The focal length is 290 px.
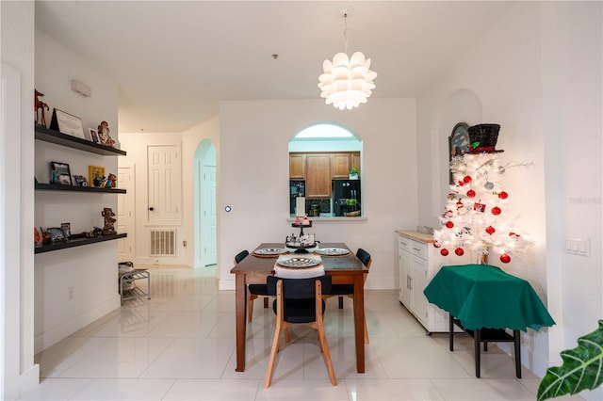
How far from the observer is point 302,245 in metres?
2.97

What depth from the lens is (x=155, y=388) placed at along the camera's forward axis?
6.77 ft

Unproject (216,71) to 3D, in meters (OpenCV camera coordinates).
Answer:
(-1.04, -1.58, 3.51)

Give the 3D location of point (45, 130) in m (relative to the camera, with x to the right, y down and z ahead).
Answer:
(-2.12, -0.58, 2.38)

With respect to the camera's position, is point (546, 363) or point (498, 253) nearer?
point (546, 363)

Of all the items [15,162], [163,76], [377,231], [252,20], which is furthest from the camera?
[377,231]

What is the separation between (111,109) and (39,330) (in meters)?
2.60

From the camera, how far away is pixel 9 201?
191 centimetres

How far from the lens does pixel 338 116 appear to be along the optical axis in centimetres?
446

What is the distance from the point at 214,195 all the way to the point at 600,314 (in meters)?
6.18

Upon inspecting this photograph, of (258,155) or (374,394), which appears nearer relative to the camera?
(374,394)

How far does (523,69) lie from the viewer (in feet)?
7.53

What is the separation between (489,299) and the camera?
6.83 ft

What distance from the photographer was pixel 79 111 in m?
3.18

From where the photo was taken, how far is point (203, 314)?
3.47 metres

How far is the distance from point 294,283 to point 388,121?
334 centimetres

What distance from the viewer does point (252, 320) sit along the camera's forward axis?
3279 mm

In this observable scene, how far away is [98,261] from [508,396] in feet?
13.5

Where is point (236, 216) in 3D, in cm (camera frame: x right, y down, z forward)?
(-101, 24, 448)

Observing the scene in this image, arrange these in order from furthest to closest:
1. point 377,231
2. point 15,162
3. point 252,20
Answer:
point 377,231 > point 252,20 > point 15,162

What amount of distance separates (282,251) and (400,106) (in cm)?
305

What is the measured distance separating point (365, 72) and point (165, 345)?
2955 mm

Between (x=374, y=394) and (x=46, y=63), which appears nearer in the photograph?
(x=374, y=394)
